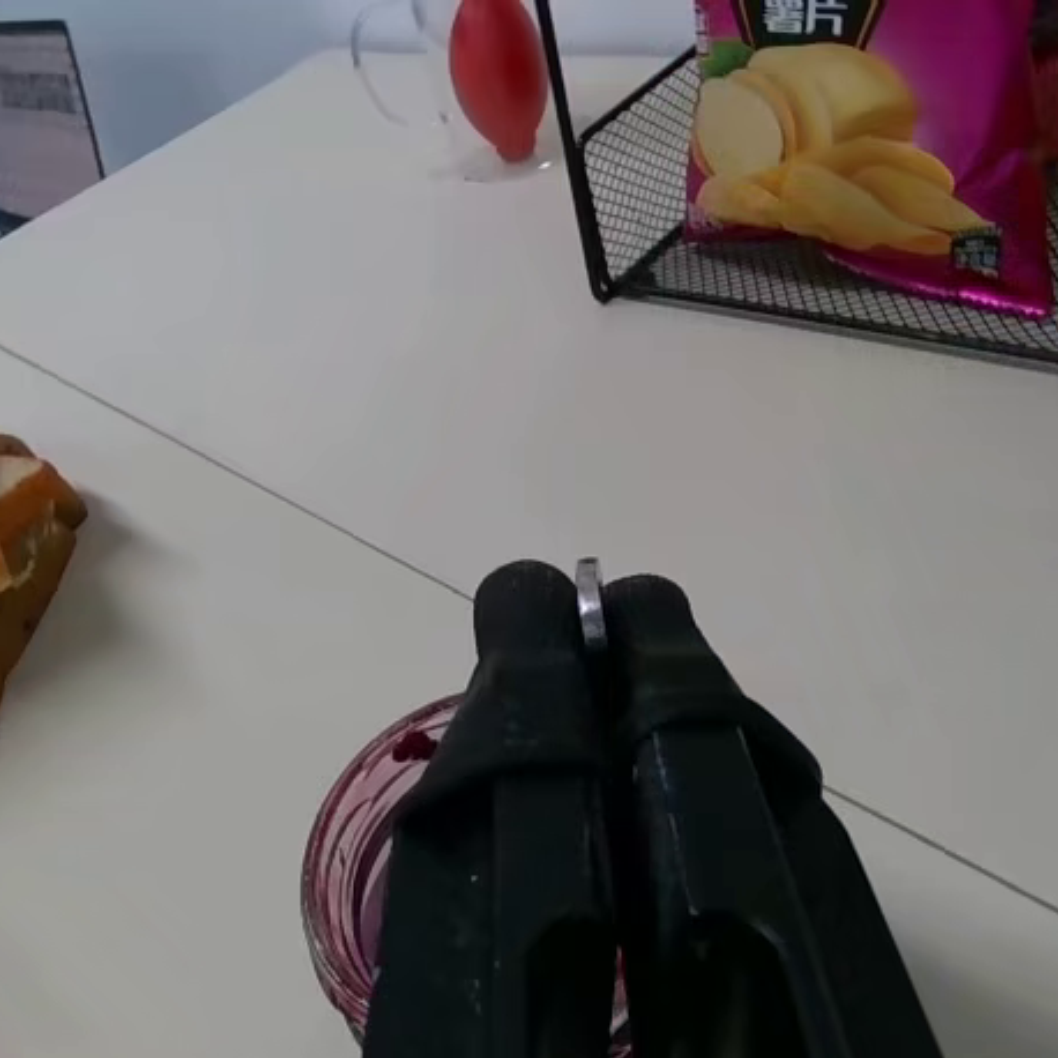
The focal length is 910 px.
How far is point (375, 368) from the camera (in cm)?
38.1
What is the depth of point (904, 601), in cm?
23.2
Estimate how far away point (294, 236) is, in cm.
50.3
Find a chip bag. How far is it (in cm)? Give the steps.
Pixel: (862, 125)
Edges: (689, 158), (1033, 158)
Size in the image = 1033 - 689 = 344 px
Actual size ~ 11.0 cm
Distance from the camera = focal length * actual size / size in the image = 910 * 11.0 / 344 = 29.1 cm
